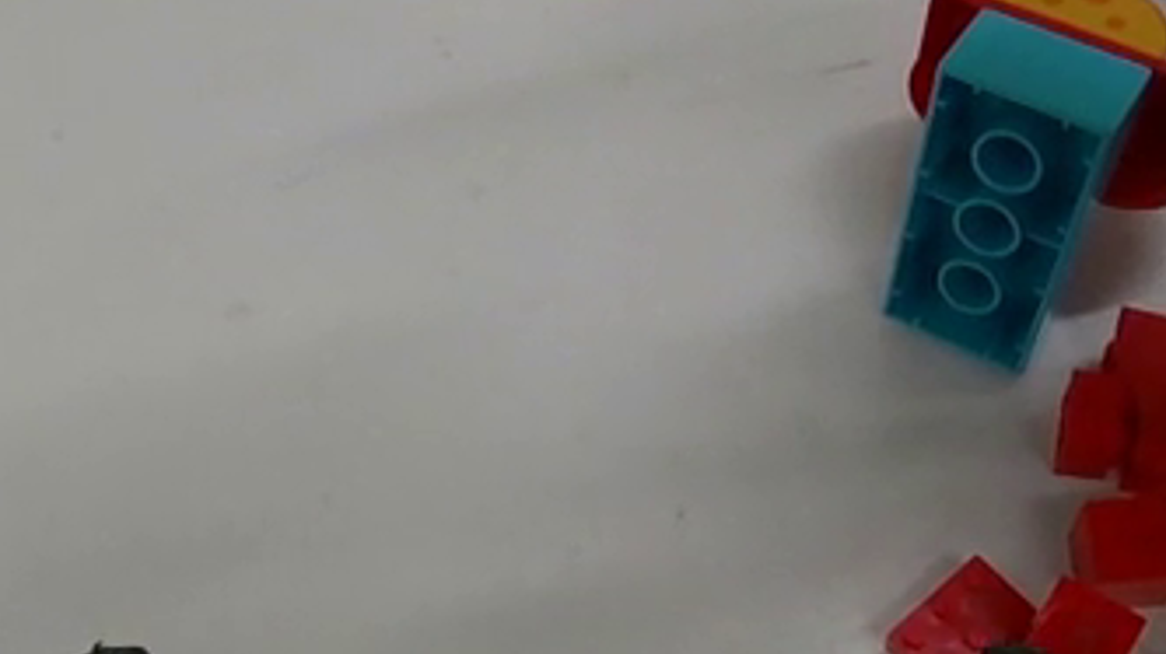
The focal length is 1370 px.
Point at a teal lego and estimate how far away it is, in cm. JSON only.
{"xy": [1031, 113], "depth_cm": 23.1}
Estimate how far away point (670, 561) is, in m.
0.277
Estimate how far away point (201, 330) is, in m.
0.315
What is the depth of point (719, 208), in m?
0.304
